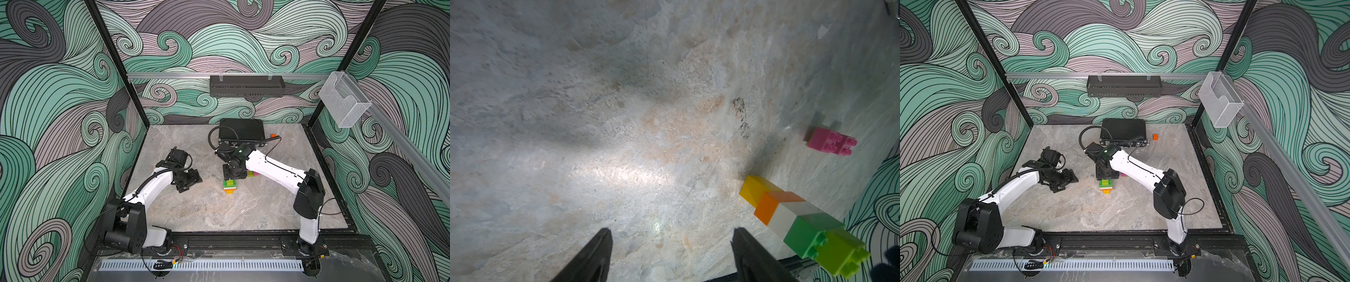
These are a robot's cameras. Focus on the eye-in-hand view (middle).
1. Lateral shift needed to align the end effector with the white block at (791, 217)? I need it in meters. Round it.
0.12m right
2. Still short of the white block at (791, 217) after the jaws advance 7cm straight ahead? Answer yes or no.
no
